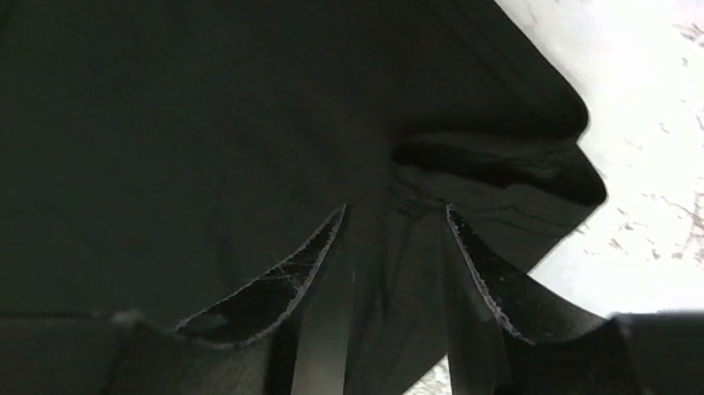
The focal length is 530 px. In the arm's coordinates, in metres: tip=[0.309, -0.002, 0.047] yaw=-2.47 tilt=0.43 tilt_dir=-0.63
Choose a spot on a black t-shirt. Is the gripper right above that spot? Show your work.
Black t-shirt: pixel (232, 44)
Spot straight below the gripper: (406, 167)
Gap right in the picture ≈ -0.056 m
Gap up in the picture ≈ 0.041 m
Picture right, in the arm's axes = (cos(yaw), sin(yaw)) = (cos(-2.47), sin(-2.47)) = (-0.783, -0.622)
Picture up, in the arm's axes = (-sin(yaw), cos(yaw)) = (0.622, -0.783)
Move = gap right * picture right + gap up * picture up = -0.056 * (-0.783, -0.622) + 0.041 * (0.622, -0.783) = (0.069, 0.003) m
New position = tip + move = (0.309, -0.002) + (0.069, 0.003) = (0.378, 0.001) m
Distance to move = sqrt(0.069^2 + 0.003^2) = 0.069 m
Lined up (within 0.02 m)? 0.069 >= 0.02, so no
